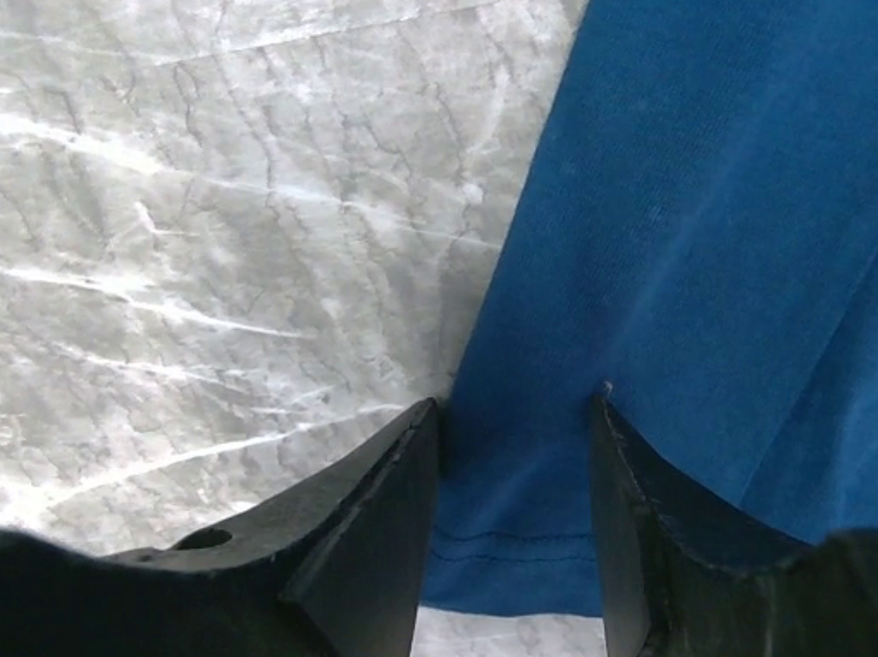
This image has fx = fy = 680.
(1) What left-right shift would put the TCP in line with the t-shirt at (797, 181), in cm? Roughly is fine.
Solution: 6 centimeters right.
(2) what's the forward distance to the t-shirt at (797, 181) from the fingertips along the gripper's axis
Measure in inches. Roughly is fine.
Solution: 1 inch.
